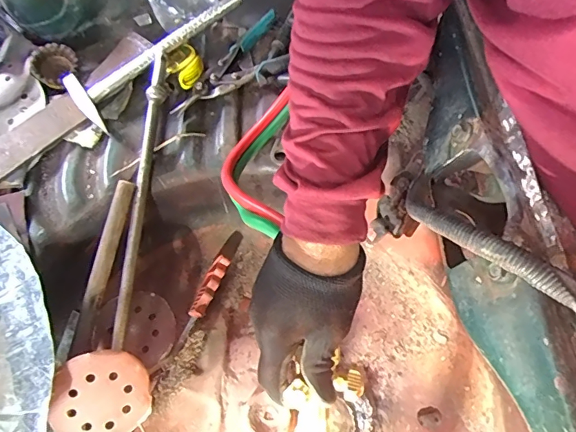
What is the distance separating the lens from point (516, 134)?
0.313 metres

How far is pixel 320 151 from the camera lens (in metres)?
0.343

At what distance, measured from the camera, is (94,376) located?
50.8cm

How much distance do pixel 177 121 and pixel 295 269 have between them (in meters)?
0.373

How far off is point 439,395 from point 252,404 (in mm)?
239

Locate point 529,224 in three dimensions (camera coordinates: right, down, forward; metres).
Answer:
(0.145, 0.005, 0.282)

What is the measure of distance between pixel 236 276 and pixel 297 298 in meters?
0.355

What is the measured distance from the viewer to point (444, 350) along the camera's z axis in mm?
610

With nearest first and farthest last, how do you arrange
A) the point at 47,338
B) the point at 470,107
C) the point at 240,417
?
the point at 470,107
the point at 47,338
the point at 240,417

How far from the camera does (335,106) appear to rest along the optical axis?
0.340m

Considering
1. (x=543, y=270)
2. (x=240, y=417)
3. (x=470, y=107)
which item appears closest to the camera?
(x=543, y=270)

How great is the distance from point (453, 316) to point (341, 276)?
0.324 m

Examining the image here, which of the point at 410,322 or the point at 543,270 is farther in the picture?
the point at 410,322

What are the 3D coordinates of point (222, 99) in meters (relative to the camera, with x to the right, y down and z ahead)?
(-0.096, -0.169, 0.656)

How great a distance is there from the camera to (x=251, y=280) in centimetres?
69.5

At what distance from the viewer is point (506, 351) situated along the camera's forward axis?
26.7cm

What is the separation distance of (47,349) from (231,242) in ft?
0.979

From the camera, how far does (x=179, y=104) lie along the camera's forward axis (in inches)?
25.32

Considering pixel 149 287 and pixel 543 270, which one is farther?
pixel 149 287

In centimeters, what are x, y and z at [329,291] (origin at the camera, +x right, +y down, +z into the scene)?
(3.1, 5.6, 34.6)

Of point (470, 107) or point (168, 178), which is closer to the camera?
point (470, 107)

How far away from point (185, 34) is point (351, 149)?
41.0cm

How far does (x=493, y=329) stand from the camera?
0.900 feet
